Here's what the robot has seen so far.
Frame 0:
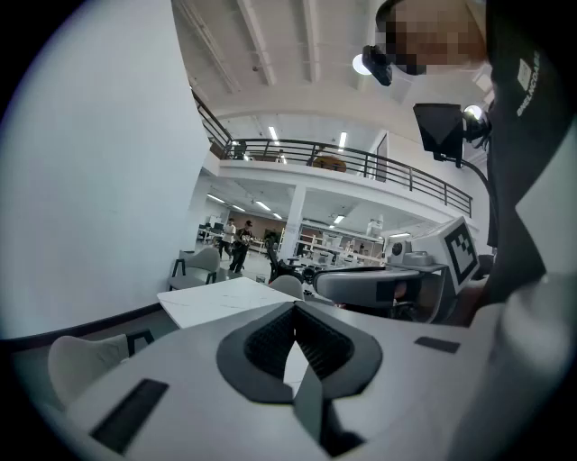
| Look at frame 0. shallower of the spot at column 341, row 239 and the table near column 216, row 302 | the table near column 216, row 302 |
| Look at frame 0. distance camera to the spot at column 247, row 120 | 4.49 meters |
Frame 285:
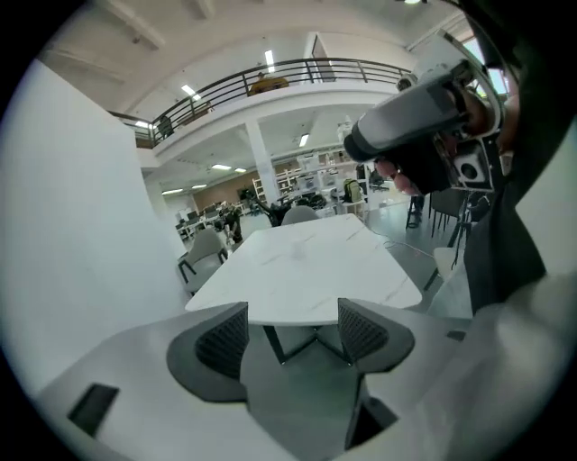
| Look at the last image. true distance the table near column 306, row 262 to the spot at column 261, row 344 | 0.89 meters |
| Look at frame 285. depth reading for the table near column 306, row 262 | 0.49 meters |
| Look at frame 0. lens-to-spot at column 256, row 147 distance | 3.92 meters |
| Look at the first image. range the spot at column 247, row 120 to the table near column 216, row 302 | 6.45 meters |
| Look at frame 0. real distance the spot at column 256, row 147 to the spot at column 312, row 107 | 2.19 meters |
